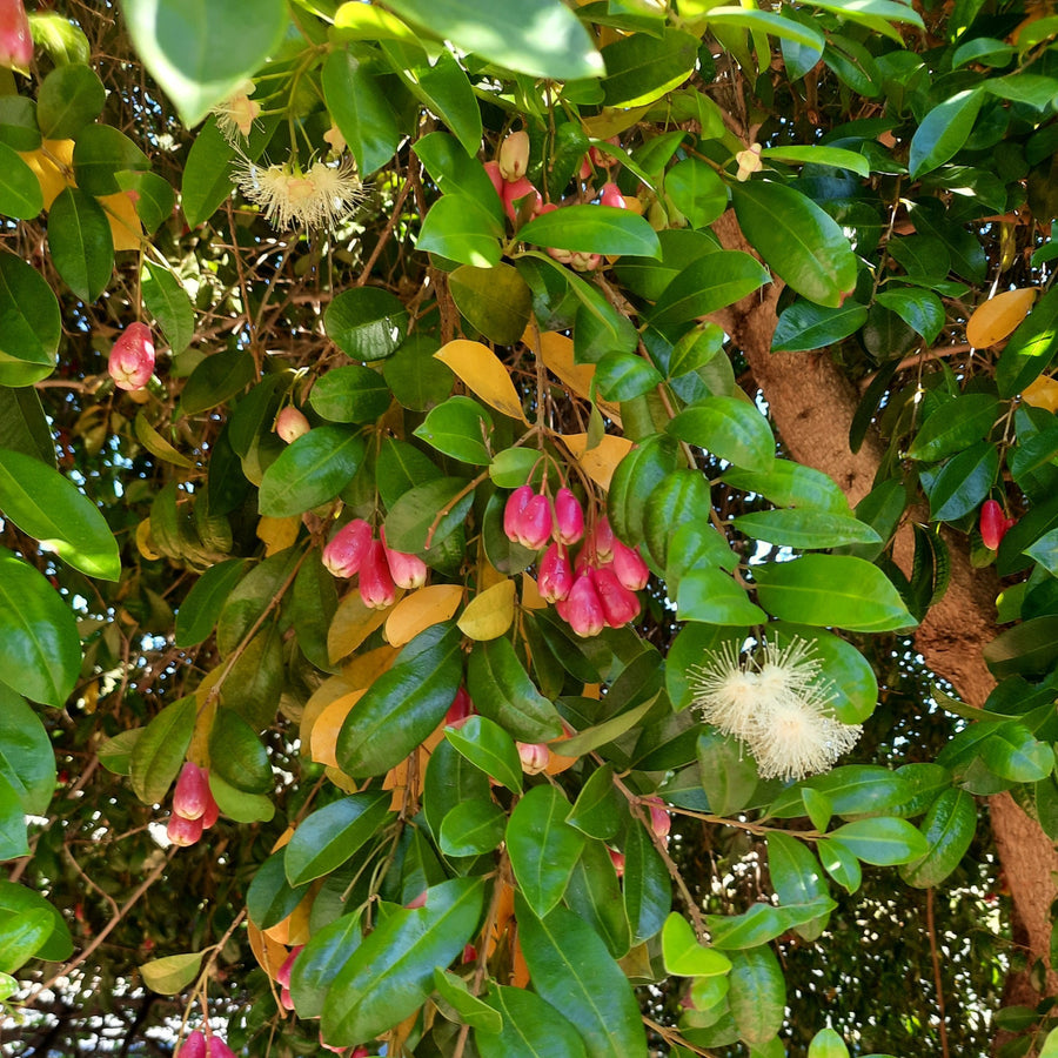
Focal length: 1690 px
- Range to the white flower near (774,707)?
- 0.53 m
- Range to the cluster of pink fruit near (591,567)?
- 0.61 m
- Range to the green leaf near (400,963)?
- 0.56 m
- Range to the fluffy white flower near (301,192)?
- 0.63 m
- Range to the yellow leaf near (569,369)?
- 0.63 m
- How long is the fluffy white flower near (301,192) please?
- 0.05 m
